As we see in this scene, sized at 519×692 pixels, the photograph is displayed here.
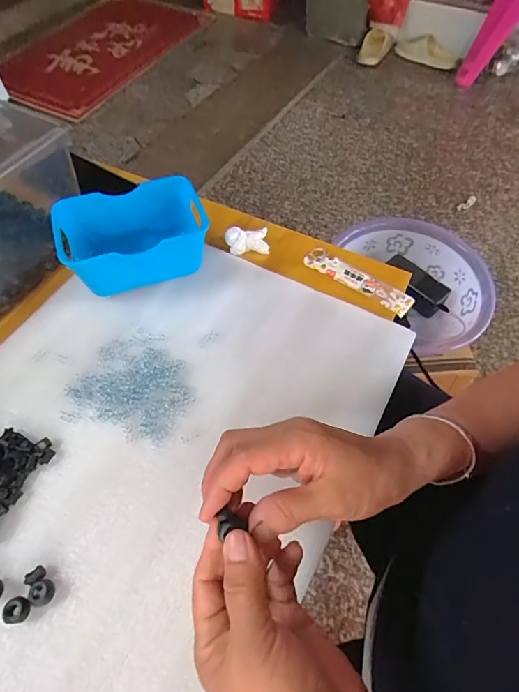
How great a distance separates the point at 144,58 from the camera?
1.70m

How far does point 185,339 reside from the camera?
0.44 m

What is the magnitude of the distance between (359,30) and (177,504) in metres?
2.07

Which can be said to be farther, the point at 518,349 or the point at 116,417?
the point at 518,349

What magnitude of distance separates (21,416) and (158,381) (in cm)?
13.0

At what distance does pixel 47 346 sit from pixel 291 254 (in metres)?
0.30

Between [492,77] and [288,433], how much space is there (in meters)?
1.82

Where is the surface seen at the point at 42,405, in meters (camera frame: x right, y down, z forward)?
(-0.207, 0.057, 0.400)

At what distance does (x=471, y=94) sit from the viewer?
4.968 ft

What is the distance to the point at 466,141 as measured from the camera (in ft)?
4.69

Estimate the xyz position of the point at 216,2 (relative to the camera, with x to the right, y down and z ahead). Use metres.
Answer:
(-0.206, -1.652, 2.019)

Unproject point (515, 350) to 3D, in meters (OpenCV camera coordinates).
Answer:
(0.628, 0.011, 1.031)

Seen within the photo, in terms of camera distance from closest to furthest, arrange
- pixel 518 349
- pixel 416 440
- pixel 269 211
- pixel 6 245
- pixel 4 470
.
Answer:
pixel 416 440 < pixel 4 470 < pixel 6 245 < pixel 518 349 < pixel 269 211

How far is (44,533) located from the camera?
0.34 metres

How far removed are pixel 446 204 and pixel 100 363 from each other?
1.22m

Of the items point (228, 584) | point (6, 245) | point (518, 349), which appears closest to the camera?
point (228, 584)

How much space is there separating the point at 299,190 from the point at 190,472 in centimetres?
112.1

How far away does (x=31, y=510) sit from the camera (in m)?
0.35

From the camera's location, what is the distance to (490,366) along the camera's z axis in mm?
1007

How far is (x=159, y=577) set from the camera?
0.33 meters

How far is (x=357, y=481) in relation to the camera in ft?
0.83

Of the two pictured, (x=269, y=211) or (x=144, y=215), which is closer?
(x=144, y=215)

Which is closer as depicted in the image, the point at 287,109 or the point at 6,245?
the point at 6,245
